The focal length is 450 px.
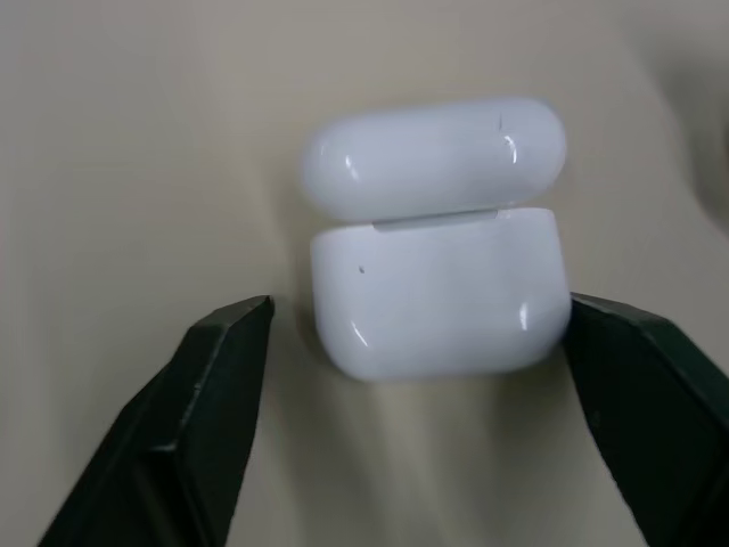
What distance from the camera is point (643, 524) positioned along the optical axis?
0.070 metres

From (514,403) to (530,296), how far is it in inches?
1.13

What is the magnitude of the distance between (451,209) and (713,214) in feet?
0.265

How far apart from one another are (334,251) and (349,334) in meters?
0.017

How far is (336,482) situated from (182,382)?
5.4 cm

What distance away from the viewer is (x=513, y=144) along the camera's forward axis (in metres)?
0.086

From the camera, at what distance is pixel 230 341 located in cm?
7.2

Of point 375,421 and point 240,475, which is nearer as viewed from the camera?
point 240,475

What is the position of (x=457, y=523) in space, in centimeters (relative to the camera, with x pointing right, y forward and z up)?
(2.1, 9.7, -5.3)

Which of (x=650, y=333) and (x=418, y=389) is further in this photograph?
(x=418, y=389)

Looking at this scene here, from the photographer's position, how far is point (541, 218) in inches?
3.56

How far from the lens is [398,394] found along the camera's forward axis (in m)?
0.104

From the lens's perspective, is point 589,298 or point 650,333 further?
point 589,298

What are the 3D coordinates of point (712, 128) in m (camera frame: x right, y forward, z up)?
(0.091, 0.114, 0.039)

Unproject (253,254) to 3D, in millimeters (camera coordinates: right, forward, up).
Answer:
(-26, 113, 6)

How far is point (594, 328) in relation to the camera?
0.258 feet

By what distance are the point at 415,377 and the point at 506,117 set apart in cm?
5.4

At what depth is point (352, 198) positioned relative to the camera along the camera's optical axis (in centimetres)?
9.0

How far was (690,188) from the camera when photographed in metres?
0.120

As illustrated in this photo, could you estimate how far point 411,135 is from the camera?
88 millimetres
